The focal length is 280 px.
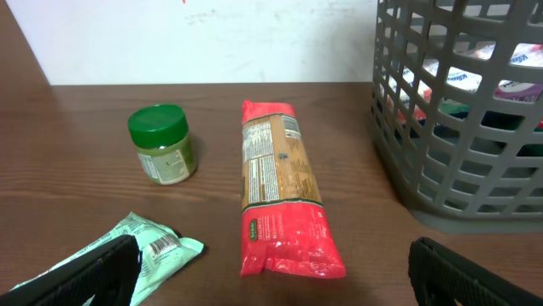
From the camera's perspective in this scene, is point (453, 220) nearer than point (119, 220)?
Yes

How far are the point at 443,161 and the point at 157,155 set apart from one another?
0.30m

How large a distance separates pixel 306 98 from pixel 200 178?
10.97 inches

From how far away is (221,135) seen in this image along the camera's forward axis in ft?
1.47

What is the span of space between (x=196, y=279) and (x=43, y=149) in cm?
36.1

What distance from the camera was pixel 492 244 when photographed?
0.27m

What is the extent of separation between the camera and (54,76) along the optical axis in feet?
2.07

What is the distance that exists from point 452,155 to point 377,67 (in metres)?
0.17

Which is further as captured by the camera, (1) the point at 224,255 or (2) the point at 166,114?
(2) the point at 166,114

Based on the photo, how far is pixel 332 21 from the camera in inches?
21.04

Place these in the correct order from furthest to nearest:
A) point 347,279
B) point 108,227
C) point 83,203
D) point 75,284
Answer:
point 83,203, point 108,227, point 347,279, point 75,284

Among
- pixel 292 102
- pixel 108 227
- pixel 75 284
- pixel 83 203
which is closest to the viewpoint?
pixel 75 284

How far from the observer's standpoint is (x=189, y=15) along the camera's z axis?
0.54m

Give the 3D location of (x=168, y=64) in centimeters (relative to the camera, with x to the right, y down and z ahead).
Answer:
(-22.3, -19.2, 60.2)

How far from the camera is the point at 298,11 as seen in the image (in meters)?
0.53

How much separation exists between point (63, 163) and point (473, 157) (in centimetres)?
49.6

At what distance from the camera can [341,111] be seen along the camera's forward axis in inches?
19.61

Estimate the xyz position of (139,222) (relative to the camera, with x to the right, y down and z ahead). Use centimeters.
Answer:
(-12.1, 6.3, 25.3)

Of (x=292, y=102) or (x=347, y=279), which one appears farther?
(x=292, y=102)

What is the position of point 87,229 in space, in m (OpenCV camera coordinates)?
(-0.202, 0.084, 0.302)

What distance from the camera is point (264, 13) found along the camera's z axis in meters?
0.53

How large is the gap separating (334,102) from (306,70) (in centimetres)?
11.6

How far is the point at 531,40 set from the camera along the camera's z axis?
0.15 meters
